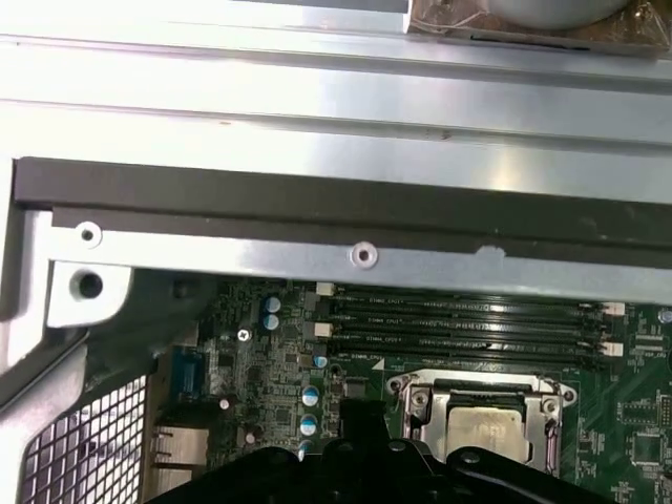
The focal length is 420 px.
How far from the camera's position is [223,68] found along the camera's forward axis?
0.251 metres

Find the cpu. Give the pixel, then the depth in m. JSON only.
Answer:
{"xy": [485, 428], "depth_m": 0.214}

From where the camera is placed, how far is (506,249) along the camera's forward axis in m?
0.076

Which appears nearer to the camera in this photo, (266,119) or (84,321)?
(84,321)

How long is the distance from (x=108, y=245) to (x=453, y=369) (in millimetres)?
191

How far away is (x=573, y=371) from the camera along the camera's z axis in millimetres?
224

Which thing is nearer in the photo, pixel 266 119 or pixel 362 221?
pixel 362 221

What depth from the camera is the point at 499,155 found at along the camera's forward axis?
0.839ft

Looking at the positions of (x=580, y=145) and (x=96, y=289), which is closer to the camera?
(x=96, y=289)

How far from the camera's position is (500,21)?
246 mm

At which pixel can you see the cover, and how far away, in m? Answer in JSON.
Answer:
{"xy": [420, 403], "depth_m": 0.216}

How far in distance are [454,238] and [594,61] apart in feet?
0.843

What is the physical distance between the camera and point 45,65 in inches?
9.63

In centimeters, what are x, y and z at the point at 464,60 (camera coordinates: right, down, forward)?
(8.1, -12.1, 25.5)

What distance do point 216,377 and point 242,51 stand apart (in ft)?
0.627

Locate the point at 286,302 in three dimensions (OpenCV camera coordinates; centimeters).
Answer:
(-2.5, 2.5, 22.3)

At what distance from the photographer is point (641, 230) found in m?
0.075

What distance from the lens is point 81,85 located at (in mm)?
246

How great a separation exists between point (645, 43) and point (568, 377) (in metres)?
0.203
